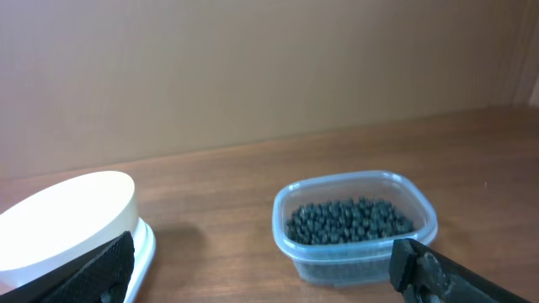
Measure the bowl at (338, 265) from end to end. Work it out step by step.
Real size: about 15.6 cm
Edges: (274, 239), (435, 217)
Size in pixels = sqrt((435 - 274)^2 + (239 - 217)^2) = 162 px
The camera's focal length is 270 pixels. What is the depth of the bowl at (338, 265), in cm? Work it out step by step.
Depth = focal length * real size / size in pixels = 270 * 15.6 / 162 = 26.0 cm
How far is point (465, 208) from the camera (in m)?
0.355
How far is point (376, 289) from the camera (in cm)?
27.9
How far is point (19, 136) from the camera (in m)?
0.640
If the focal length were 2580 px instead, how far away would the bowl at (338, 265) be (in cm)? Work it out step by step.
Depth = focal length * real size / size in pixels = 2580 * 15.6 / 162 = 248.4 cm
